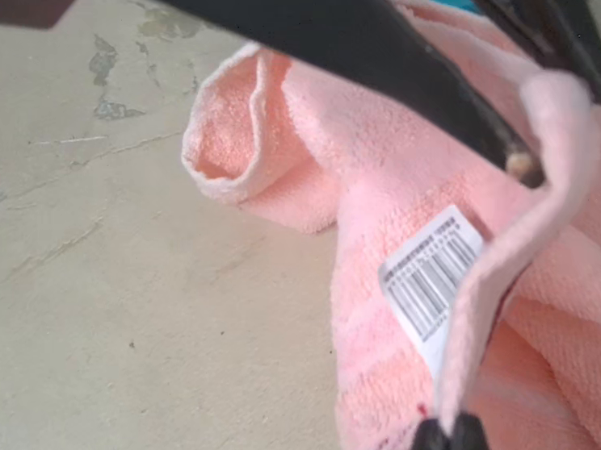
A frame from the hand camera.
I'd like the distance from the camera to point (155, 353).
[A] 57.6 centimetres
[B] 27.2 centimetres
B
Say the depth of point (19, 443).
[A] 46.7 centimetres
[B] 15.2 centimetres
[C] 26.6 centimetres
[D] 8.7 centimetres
C
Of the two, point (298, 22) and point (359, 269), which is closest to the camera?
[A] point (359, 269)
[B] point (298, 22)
B
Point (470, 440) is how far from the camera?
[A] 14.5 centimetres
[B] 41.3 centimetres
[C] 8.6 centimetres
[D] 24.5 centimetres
C
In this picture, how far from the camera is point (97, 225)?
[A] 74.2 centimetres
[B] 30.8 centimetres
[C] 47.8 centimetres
B
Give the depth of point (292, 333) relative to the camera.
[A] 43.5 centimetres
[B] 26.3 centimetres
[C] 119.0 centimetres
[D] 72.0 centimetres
B
